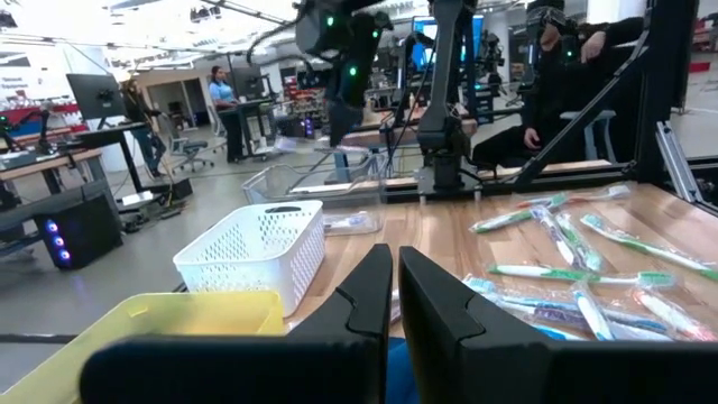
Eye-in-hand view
### If the gripper swept sideways toward the toothbrush seen at (662, 308), which of its sides, left or right, would the gripper reach first, as seen from the camera?
[1] right
[2] left
[2] left

### If the goal is to get the yellow tray seen at (238, 313) nearer the photo's vertical midline, should I tap its left or right side?
[1] left
[2] right
[1] left

